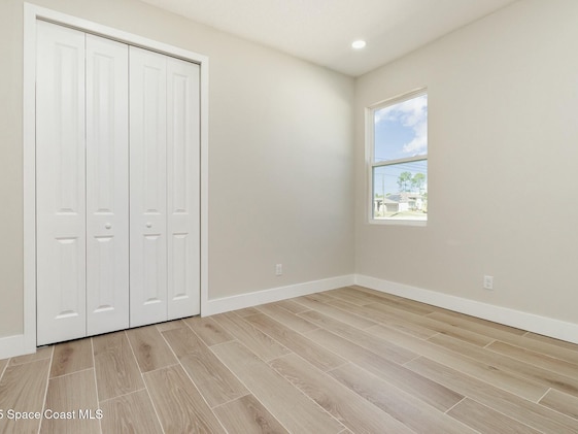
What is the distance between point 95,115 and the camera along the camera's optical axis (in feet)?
7.79

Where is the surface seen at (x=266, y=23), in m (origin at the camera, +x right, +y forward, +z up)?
(-0.20, 2.80, 1.77)

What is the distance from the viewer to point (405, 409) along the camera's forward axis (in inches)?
58.1

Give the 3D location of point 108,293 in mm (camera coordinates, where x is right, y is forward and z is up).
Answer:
(-1410, 2434, -598)

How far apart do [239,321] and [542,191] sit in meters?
2.69

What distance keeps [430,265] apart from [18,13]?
392cm

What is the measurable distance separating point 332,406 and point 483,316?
76.5 inches

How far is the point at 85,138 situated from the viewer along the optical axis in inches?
92.0

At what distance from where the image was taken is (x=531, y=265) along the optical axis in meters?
2.42

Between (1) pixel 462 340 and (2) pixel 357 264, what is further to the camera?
(2) pixel 357 264

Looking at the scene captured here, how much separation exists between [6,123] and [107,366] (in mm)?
1716

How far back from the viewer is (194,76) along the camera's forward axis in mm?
2814

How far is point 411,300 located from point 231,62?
10.1 ft

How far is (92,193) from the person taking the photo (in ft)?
7.77

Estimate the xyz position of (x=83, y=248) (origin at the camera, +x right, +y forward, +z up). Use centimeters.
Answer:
(-154, 234, -24)

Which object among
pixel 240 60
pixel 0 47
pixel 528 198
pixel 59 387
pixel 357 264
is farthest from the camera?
pixel 357 264

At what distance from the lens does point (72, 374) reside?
182 centimetres

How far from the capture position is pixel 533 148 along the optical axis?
240cm

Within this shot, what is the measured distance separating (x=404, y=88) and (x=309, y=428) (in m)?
3.36

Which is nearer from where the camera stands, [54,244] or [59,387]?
[59,387]

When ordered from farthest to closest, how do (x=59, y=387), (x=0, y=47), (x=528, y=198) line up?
(x=528, y=198) → (x=0, y=47) → (x=59, y=387)

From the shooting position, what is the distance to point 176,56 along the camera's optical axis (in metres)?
2.72

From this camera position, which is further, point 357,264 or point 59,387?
point 357,264
